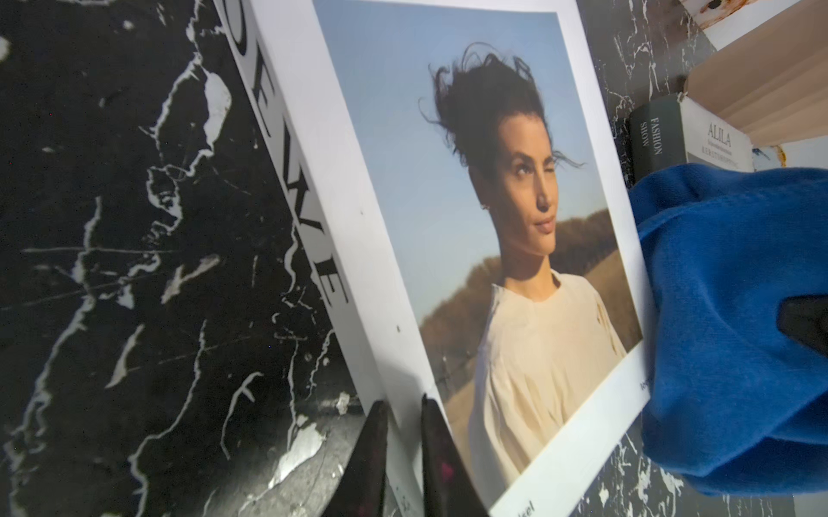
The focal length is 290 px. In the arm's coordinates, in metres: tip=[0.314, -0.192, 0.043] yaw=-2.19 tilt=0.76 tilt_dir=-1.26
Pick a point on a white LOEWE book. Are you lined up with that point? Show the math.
White LOEWE book: pixel (429, 108)
Going straight down, the gripper lands at: (407, 416)
Offset right in the picture ~ 0.010 m
Offset up in the picture ~ 0.104 m
Picture right, in the arm's axes = (cos(yaw), sin(yaw)) = (cos(-2.19), sin(-2.19)) = (-0.580, -0.814)
Picture up, in the arm's axes = (-sin(yaw), cos(yaw)) = (0.814, -0.580)
Move = offset right * picture right + offset up * picture up = 0.010 * (-0.580, -0.814) + 0.104 * (0.814, -0.580) = (0.079, -0.068) m
New position = tip + move = (0.314, -0.192) + (0.079, -0.068) = (0.393, -0.260) m
Length of the move = sqrt(0.079**2 + (-0.068)**2) = 0.104 m
Lined up (within 0.02 m)? 0.104 >= 0.02, so no
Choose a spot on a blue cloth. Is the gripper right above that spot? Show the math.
Blue cloth: pixel (731, 230)
Going straight down, the gripper lands at: (407, 416)
Offset right in the picture ~ 0.191 m
Offset up in the picture ~ 0.068 m
Picture right, in the arm's axes = (cos(yaw), sin(yaw)) = (cos(-2.19), sin(-2.19)) = (-0.580, -0.814)
Picture up, in the arm's axes = (-sin(yaw), cos(yaw)) = (0.814, -0.580)
Move = offset right * picture right + offset up * picture up = 0.191 * (-0.580, -0.814) + 0.068 * (0.814, -0.580) = (-0.055, -0.195) m
New position = tip + move = (0.314, -0.192) + (-0.055, -0.195) = (0.259, -0.387) m
Length of the move = sqrt((-0.055)**2 + (-0.195)**2) = 0.203 m
Lined up (within 0.02 m)? 0.203 >= 0.02, so no
